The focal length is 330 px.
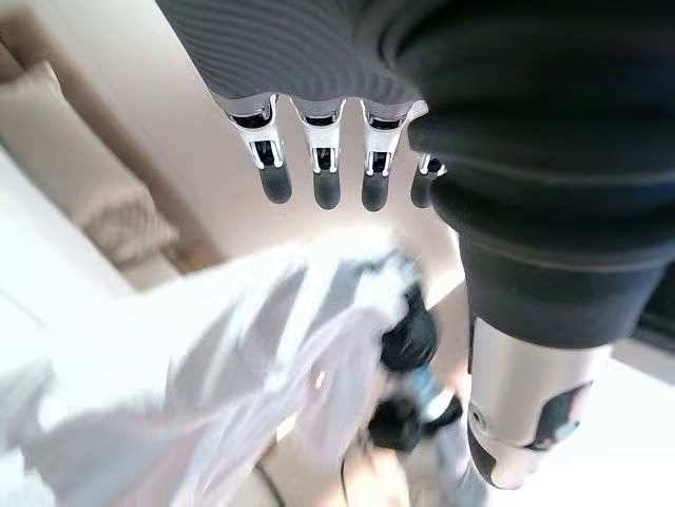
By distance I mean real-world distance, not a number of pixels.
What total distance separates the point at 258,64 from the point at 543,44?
66 mm

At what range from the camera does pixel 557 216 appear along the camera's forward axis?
4.8cm

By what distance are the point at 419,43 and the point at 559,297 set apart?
47 millimetres

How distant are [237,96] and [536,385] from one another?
0.359 ft

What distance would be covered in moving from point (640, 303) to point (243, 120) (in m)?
0.129

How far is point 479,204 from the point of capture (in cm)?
5.6

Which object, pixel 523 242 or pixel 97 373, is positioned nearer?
pixel 523 242

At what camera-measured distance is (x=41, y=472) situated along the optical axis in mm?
145

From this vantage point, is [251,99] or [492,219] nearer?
[492,219]

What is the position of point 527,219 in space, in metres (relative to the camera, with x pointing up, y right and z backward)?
(0.008, 0.027, -0.050)

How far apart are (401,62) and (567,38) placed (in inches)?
1.12

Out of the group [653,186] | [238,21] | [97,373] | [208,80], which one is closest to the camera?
[653,186]

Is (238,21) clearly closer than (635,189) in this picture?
No

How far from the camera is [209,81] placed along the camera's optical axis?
0.094 meters

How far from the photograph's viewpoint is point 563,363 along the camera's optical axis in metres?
0.062

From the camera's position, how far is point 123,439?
0.153 m

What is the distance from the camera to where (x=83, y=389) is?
153 mm

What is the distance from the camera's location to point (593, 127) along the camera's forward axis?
43 mm

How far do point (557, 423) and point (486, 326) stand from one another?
1.12 inches

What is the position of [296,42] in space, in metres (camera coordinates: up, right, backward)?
(0.049, -0.010, -0.071)

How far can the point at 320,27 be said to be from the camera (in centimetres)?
6.5

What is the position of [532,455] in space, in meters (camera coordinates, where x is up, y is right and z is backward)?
(-0.047, 0.047, -0.083)

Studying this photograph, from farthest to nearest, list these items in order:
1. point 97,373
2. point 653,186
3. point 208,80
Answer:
point 97,373 → point 208,80 → point 653,186
